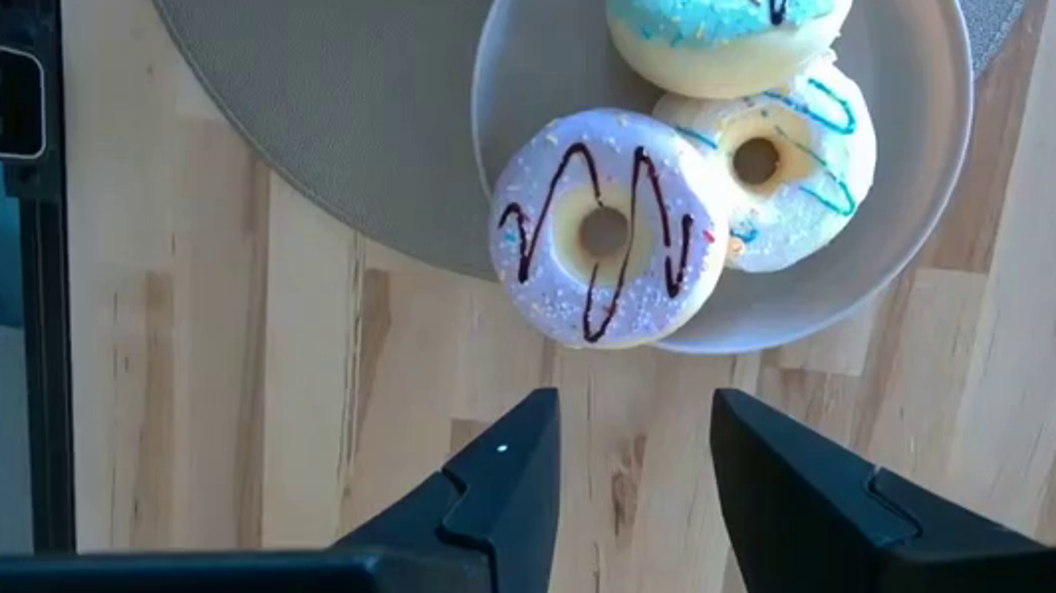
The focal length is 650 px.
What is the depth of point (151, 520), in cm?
31.9
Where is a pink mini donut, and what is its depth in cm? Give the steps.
Location: (606, 284)
Edges: (609, 110), (609, 348)
Size in pixels = 348 - 110 = 238 px
Real size ≈ 8.2 cm
Distance from the camera = focal length · real size / size in pixels = 650 · 8.2 / 238 = 22.4 cm
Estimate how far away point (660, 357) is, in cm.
28.5
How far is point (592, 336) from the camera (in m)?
0.23
